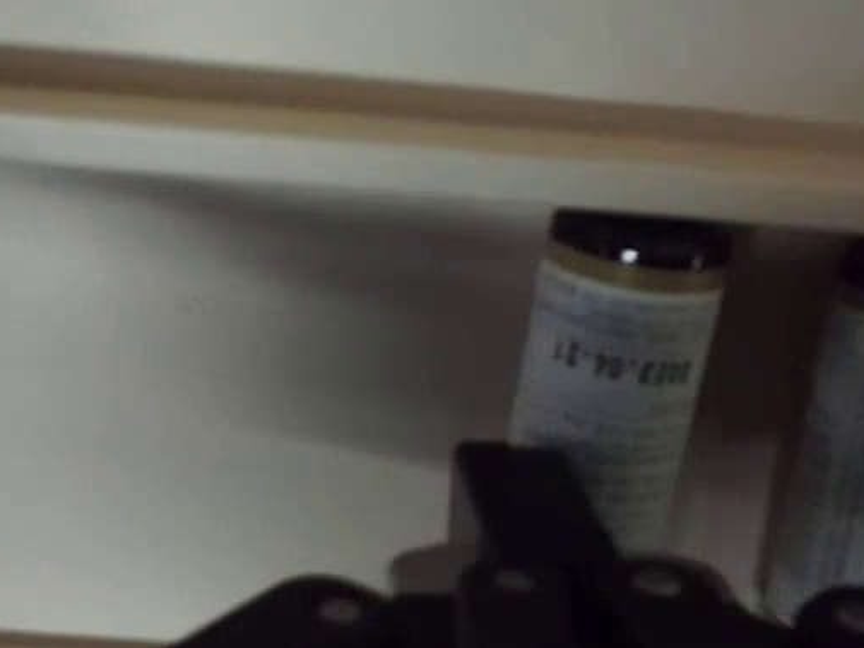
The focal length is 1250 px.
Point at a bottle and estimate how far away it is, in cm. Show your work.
Location: (630, 282)
Edges: (523, 356), (696, 395)
Apparent span = √((696 − 523)² + (395 − 356)²) = 177 px
Physical span ≈ 2.3 cm
Distance from the camera = focal length × physical span ÷ apparent span = 1250 × 2.3 ÷ 177 = 16.2 cm
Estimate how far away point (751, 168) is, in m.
0.162
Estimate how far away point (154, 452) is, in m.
0.190
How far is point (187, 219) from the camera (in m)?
0.175
